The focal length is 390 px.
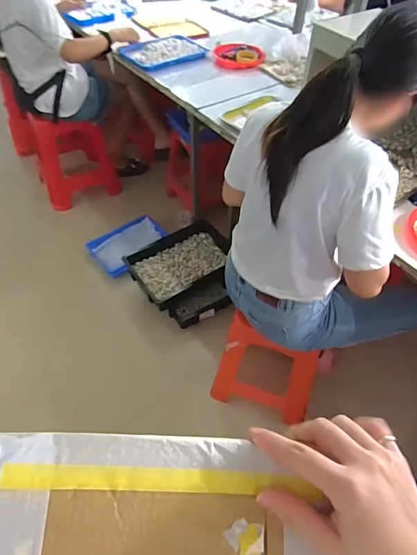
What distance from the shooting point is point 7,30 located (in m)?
1.499

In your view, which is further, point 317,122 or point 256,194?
point 256,194

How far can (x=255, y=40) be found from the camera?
66.26 inches

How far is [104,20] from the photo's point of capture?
1.772m

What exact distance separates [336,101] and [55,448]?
26.41 inches

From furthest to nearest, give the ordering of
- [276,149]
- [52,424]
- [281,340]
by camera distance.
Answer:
[52,424] → [281,340] → [276,149]

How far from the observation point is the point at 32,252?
1926 millimetres

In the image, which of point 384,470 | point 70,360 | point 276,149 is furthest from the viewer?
point 70,360

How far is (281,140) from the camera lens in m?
0.761

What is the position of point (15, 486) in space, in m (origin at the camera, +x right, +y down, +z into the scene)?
(-0.124, 0.134, 0.253)

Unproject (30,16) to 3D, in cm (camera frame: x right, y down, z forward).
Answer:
(-65.6, -95.9, 144.9)

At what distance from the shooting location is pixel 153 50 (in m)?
1.559

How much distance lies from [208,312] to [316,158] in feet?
3.324

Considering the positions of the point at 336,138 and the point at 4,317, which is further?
the point at 4,317

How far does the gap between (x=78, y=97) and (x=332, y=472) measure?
6.081 feet

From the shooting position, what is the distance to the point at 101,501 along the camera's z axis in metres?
0.264

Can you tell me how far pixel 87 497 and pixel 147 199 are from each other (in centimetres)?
212.2

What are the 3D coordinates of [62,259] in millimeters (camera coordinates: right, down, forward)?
(-725, -91, 1958)

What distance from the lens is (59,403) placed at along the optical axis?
1607 millimetres

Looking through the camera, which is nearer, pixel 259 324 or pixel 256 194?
pixel 256 194

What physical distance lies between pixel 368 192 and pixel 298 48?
1043 mm

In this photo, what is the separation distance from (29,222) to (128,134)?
692 mm

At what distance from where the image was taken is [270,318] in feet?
3.262
